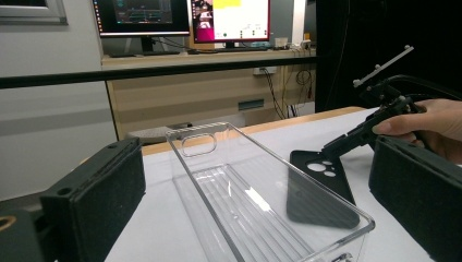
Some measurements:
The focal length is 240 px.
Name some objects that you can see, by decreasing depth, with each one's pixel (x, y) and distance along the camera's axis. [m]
1. computer monitor: [228, 22], 1.811 m
2. white power strip: [257, 71], 1.658 m
3. computer monitor: [145, 20], 1.622 m
4. clear plastic bin: [242, 201], 0.301 m
5. black phone case: [307, 202], 0.221 m

